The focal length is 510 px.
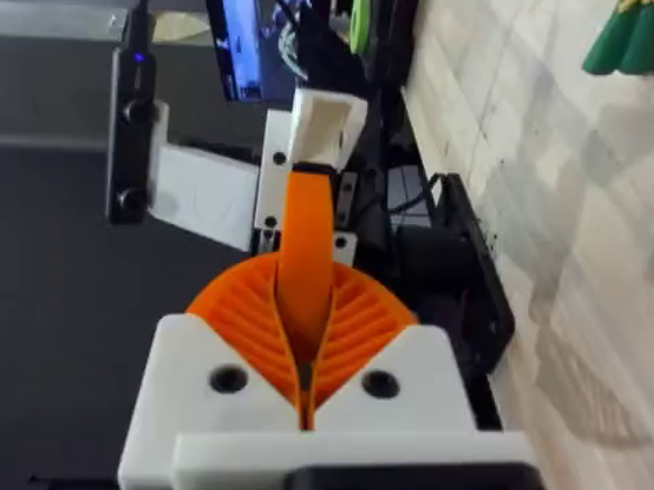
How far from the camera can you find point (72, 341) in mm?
2237

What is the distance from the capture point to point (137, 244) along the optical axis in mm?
2697

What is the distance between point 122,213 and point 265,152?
5.39 inches

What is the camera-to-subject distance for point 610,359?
285 millimetres

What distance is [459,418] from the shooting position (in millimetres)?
129

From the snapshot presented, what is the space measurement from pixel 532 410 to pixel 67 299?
247.2cm

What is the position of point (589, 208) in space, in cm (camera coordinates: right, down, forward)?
(15.3, -2.2, 30.9)

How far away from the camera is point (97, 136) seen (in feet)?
10.491

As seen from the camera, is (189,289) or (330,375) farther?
(189,289)

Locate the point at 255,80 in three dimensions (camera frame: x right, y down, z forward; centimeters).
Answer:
(-24.7, -56.6, 172.6)

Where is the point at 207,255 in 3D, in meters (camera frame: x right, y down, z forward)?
(-0.651, 0.056, 2.708)

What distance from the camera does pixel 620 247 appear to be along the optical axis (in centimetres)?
28.1

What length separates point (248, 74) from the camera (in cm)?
169.3

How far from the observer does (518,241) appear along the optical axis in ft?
1.293

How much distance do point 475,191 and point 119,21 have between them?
3.252m

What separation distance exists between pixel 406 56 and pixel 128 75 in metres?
0.500

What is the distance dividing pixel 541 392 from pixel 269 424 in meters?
0.282

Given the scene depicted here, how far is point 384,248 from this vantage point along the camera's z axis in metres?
0.435

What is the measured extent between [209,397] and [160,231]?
9.179ft

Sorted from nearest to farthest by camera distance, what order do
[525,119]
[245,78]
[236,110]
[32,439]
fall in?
1. [525,119]
2. [245,78]
3. [32,439]
4. [236,110]

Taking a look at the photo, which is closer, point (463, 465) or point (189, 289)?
point (463, 465)

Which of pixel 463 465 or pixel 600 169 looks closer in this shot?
pixel 463 465

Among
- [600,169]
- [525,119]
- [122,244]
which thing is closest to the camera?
[600,169]
